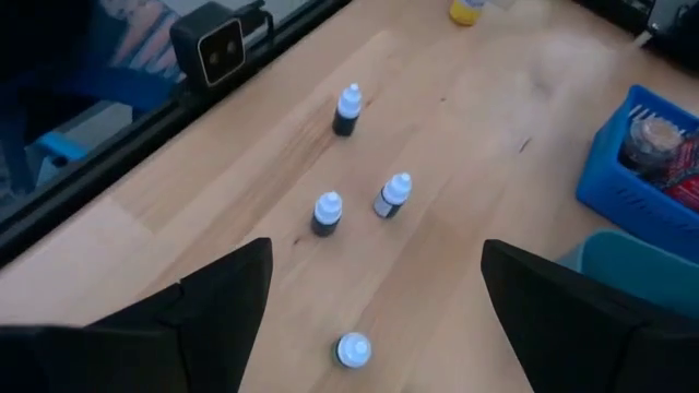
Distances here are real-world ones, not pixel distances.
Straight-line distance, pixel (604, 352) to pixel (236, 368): seven centimetres.
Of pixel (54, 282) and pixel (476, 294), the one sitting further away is pixel (476, 294).
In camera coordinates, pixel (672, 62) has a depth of forty-five centimetres.
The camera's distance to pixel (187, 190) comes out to twenty-five centimetres.
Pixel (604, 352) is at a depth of six centimetres.
